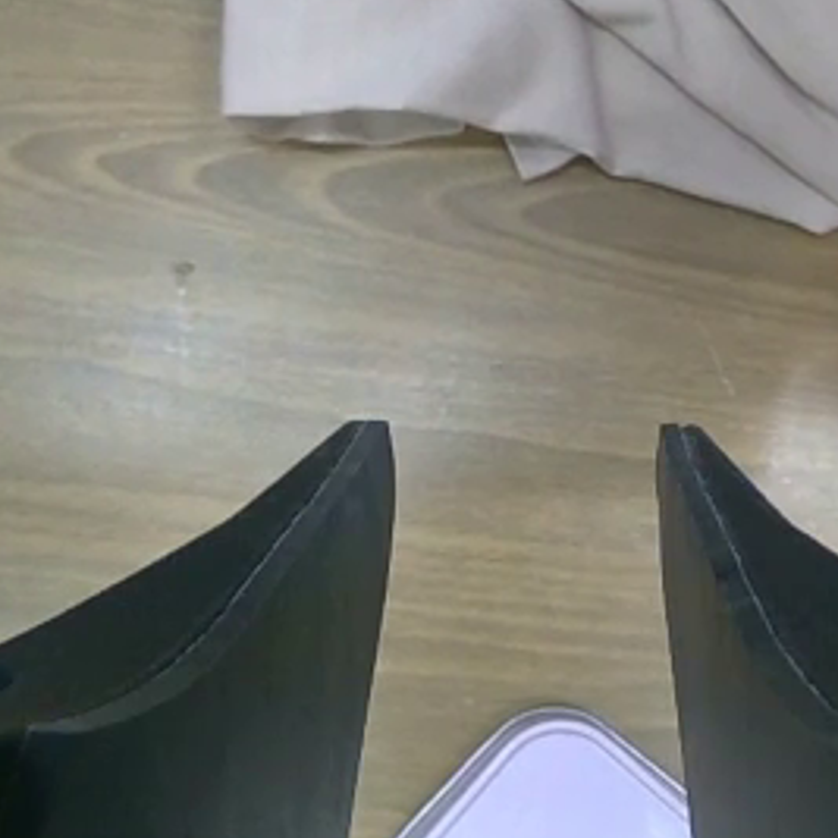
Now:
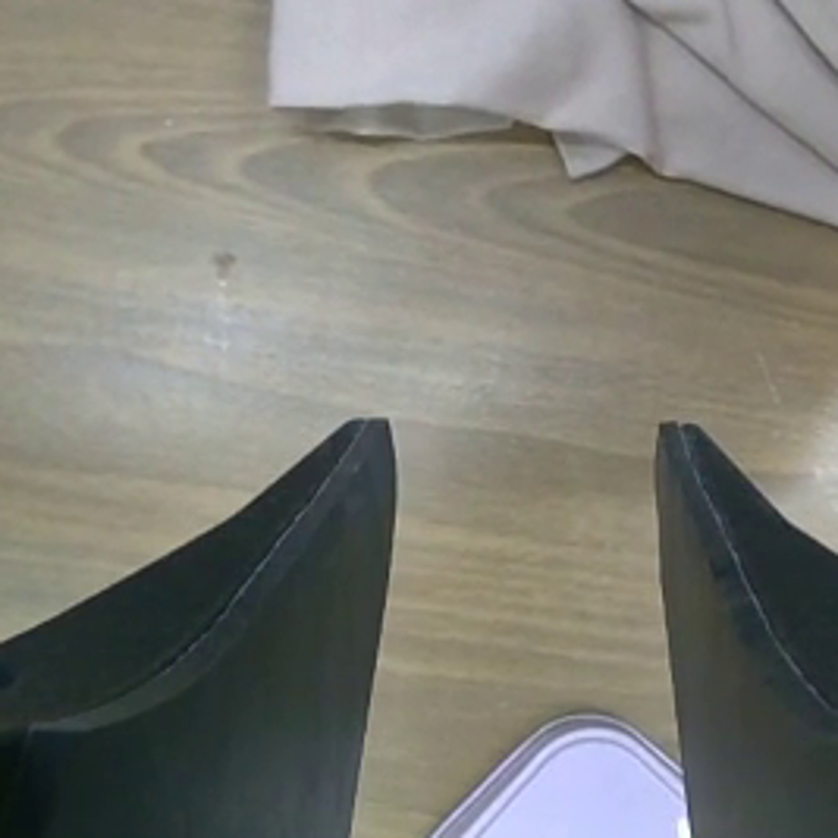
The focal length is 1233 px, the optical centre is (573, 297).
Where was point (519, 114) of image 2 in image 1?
[470, 118]
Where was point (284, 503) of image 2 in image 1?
on the gripper
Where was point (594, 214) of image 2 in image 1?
[547, 215]
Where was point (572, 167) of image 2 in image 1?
[524, 169]
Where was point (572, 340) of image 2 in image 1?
[529, 339]
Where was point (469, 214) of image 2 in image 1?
[423, 218]
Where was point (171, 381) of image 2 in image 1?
[132, 390]
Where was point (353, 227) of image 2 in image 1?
[309, 233]
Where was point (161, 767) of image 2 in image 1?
on the gripper
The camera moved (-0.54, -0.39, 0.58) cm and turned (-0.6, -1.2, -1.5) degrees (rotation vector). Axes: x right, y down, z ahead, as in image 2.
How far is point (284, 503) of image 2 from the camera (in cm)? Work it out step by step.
In image 1: it moves with the camera, so can't triangulate
Depth by eye ~ 11.4 cm
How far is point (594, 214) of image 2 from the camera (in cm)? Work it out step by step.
In image 1: (547, 215)
Lens distortion: small
Without the rotation = (547, 215) rotated by (0.6, 1.2, 1.5) degrees = (575, 202)
Disparity in x = 575 - 594 = -19 px
Pixels from centre = 575 - 573 = 2 px
Depth = (focal length * move right - pixels from centre * move ahead) / disparity = (1233 * (-0.54) - 2 * 0.58) / (-19) = (-665.82 - 1.16) / (-19) = -666.98 / (-19) = 35.1 cm
